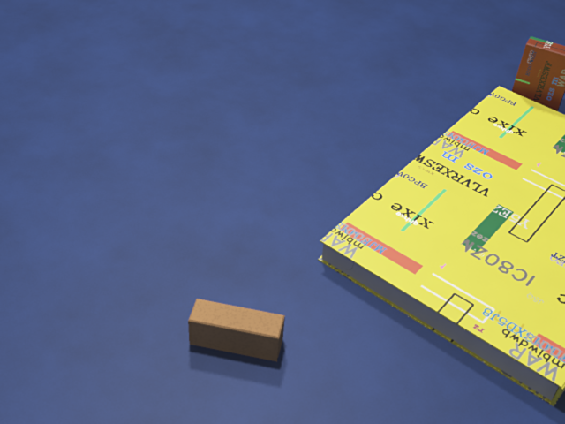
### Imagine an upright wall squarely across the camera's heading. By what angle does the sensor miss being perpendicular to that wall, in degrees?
47

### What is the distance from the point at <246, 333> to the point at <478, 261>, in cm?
15.7

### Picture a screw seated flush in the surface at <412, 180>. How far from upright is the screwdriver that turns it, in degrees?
0

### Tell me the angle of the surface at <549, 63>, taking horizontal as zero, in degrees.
90

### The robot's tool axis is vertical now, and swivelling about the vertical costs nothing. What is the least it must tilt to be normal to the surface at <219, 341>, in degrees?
90

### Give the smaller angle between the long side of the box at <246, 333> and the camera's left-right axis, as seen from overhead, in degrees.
12

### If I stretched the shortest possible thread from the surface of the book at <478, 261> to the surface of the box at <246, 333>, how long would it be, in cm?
6.5

